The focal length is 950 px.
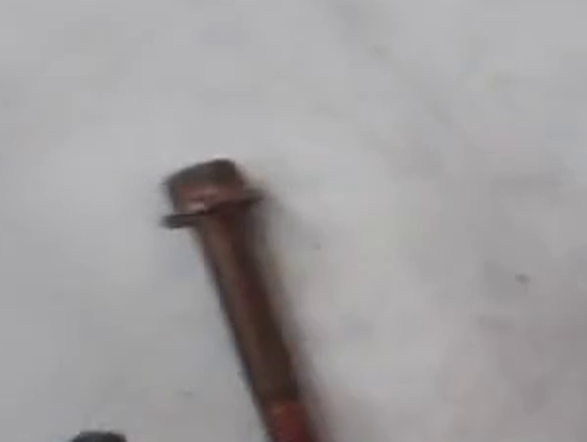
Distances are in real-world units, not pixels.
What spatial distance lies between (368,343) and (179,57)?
0.07 meters

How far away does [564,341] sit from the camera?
17.0 centimetres

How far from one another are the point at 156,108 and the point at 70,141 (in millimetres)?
19

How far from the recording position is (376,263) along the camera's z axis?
18.1cm

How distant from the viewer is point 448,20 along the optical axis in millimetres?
178

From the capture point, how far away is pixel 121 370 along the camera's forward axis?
0.640 ft

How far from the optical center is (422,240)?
17.8 centimetres

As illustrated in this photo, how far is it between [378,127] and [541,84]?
0.03m

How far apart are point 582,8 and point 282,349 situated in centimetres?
8.4

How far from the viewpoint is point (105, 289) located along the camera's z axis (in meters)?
0.20

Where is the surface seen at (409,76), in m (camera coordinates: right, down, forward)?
(0.022, -0.027, 0.180)

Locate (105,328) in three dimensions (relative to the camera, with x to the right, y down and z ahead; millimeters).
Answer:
(-37, 21, 196)

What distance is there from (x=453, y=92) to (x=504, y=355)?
0.05m

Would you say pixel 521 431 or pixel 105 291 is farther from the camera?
pixel 105 291

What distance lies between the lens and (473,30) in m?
0.18

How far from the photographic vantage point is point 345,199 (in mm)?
183

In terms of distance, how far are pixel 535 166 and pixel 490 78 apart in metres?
0.02

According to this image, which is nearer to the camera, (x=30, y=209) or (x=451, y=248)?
(x=451, y=248)

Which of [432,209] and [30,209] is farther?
[30,209]

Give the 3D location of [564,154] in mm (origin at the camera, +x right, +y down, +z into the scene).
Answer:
(49, -12, 171)

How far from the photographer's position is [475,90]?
176 mm
